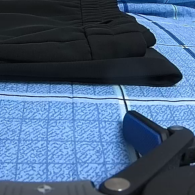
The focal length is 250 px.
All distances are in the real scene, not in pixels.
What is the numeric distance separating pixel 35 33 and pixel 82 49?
0.129ft

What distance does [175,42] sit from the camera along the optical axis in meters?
0.285

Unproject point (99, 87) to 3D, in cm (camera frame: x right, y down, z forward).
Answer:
(0.2, -0.7, 18.7)

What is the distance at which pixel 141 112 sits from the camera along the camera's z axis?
6.68 inches

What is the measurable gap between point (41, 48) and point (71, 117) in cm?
5.5

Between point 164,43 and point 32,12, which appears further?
point 164,43

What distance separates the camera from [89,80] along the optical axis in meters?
0.188

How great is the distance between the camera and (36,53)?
172mm

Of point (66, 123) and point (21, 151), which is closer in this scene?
point (21, 151)

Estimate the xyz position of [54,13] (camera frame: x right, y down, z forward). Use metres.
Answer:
(-0.044, -0.087, 0.251)

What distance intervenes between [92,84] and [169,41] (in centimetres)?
14.6

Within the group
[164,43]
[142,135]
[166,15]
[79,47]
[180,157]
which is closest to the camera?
[180,157]

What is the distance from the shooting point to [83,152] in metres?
0.136

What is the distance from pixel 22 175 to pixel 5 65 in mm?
85

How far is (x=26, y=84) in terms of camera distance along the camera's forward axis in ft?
0.578

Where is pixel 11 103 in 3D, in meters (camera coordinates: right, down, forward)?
(-0.055, 0.005, 0.158)

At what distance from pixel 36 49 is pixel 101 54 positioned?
0.155ft

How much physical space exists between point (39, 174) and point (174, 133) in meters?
0.067

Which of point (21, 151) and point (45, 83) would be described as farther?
point (45, 83)

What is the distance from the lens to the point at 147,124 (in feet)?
0.365

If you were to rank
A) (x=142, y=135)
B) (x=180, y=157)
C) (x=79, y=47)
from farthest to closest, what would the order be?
1. (x=79, y=47)
2. (x=142, y=135)
3. (x=180, y=157)

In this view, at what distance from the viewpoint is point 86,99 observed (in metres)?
0.174

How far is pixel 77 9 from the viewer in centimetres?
25.8
